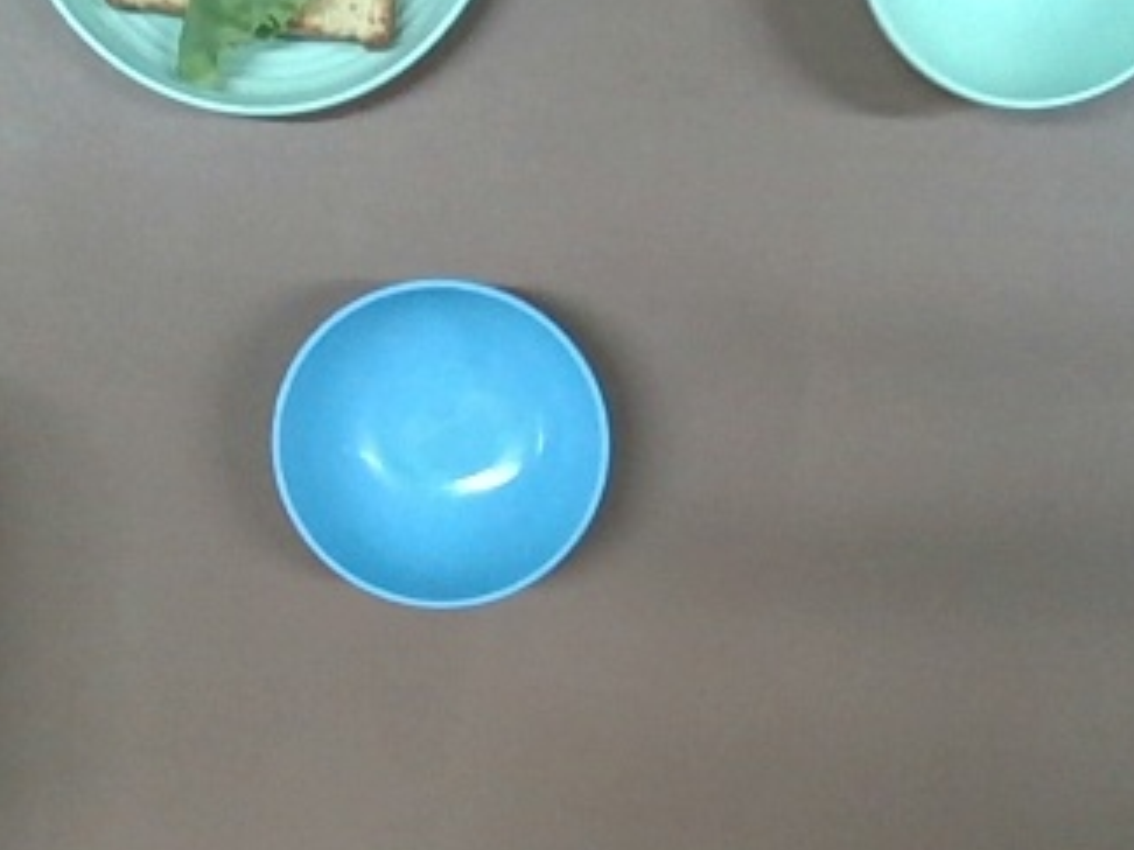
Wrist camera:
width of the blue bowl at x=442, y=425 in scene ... 13.6 cm
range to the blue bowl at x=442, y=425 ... 59.4 cm
